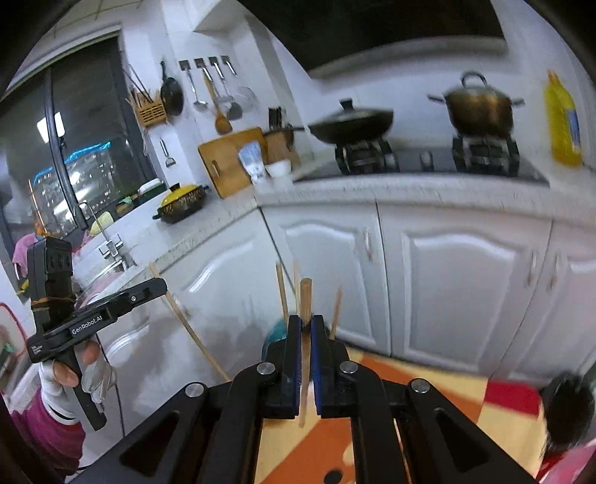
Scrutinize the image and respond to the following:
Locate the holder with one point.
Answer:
(275, 335)

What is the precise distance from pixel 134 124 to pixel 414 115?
4.785 ft

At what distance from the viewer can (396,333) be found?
2.517 feet

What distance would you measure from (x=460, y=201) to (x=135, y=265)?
884 millimetres

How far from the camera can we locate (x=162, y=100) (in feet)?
2.587

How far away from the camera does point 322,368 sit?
0.080 m

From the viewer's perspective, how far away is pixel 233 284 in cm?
79.5

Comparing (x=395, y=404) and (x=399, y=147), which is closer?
(x=395, y=404)

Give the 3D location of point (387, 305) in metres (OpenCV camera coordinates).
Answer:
(0.288, 0.136, 0.713)

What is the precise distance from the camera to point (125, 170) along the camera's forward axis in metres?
0.907

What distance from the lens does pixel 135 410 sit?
0.523 metres

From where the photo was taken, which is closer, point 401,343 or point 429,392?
point 429,392

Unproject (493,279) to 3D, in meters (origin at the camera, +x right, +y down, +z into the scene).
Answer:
(0.472, 0.036, 0.413)

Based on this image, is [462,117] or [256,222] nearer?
[462,117]

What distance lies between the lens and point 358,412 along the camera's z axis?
2.41 inches

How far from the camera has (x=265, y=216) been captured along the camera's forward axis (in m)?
0.838

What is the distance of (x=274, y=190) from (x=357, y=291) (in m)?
0.447

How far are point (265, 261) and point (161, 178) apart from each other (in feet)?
2.542
